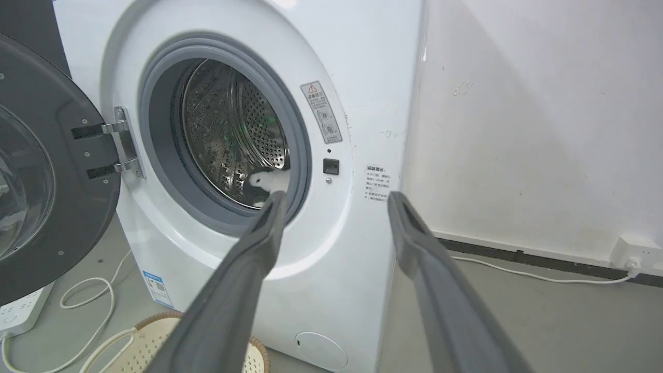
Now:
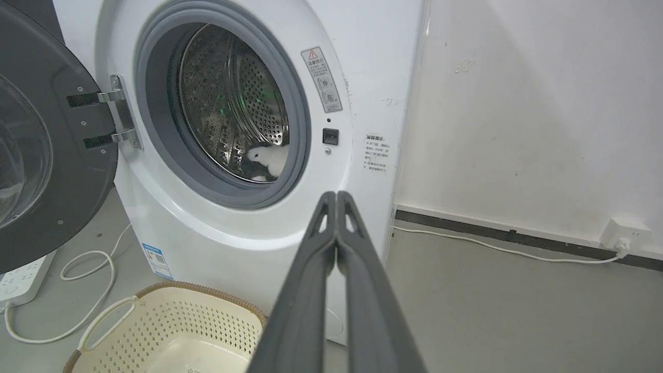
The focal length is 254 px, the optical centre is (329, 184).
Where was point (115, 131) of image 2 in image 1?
[118, 161]
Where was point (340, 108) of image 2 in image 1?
[339, 139]
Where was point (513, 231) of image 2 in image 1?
[520, 251]
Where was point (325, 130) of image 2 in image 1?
[326, 160]
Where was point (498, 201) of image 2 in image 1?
[503, 221]
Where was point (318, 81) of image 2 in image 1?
[317, 113]
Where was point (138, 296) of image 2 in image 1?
[137, 328]
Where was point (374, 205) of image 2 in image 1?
[376, 236]
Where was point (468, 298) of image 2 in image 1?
hidden
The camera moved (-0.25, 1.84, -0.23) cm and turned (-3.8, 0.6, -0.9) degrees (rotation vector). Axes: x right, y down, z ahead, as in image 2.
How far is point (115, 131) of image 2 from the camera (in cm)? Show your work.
Match in image 1: (118, 161)
Lens distortion: small
With the camera's turn undone = (118, 161) rotated by (3.8, -0.6, 0.9) degrees = (112, 140)
Parallax in y = 140 - 131 = 9 px, too small to triangulate
Depth by eye ≈ 47.8 cm
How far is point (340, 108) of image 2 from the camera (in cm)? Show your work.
Match in image 1: (339, 139)
Lens distortion: small
With the camera's turn undone = (339, 139) rotated by (3.8, -0.6, 0.9) degrees = (337, 122)
Parallax in y = 122 - 108 = 14 px
Pixels from centre = 122 - 184 = -62 px
Depth = (focal length * move down - pixels from centre * move ahead) / parallax = (254 * 1.84 - (-62) * (-0.23)) / 14 = (467.36 - 14.26) / 14 = 453.1 / 14 = 32.4 cm
